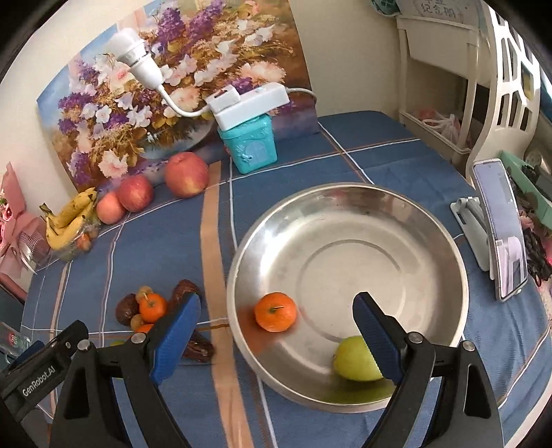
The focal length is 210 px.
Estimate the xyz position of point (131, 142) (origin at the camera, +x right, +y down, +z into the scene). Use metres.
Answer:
(-0.281, -0.186, 0.313)

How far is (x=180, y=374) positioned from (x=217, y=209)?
0.215 metres

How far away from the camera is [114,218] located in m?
0.337

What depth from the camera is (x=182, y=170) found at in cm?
29.0

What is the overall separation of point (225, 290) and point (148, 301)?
0.291ft

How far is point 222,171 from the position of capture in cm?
35.6

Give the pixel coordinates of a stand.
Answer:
[500,227]

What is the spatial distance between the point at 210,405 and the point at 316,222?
0.738 feet

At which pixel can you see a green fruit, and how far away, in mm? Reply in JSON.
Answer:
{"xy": [355, 360], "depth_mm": 123}

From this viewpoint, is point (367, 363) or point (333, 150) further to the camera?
point (333, 150)

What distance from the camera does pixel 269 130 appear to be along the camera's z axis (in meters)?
0.291

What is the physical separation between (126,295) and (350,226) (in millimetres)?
288

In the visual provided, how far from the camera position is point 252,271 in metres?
0.205

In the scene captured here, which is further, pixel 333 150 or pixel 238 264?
pixel 333 150

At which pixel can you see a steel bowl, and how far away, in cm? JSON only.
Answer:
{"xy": [397, 214], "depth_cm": 20.7}

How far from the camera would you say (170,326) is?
7.4 centimetres

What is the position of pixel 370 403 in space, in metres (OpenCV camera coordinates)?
(0.066, 0.116, 0.102)

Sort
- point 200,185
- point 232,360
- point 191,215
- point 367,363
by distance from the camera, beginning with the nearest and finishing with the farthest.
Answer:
point 367,363
point 232,360
point 191,215
point 200,185

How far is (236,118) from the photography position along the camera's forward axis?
10.44 inches

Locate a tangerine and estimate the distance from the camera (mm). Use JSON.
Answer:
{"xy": [275, 312], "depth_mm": 166}

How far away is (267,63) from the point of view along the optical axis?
0.272 meters
